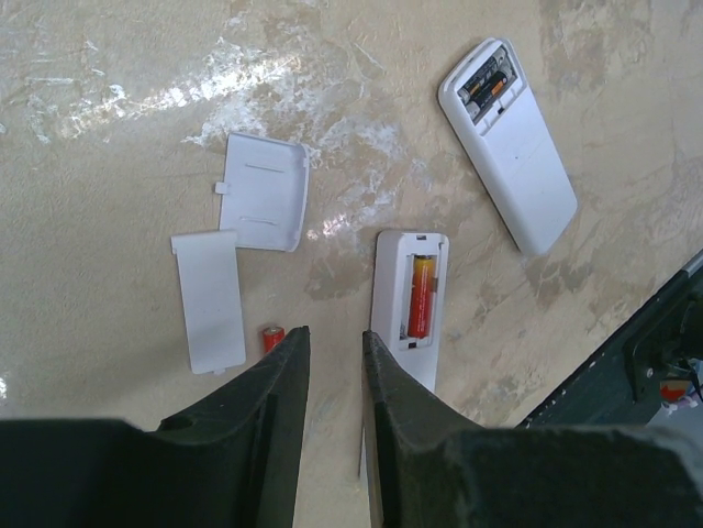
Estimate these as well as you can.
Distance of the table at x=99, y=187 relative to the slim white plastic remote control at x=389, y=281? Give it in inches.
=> approx. 5.2 inches
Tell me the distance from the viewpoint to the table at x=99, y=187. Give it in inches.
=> approx. 6.2 inches
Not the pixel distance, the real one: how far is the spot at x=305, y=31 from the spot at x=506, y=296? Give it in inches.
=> approx. 8.1 inches
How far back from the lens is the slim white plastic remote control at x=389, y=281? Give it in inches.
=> approx. 8.5 inches
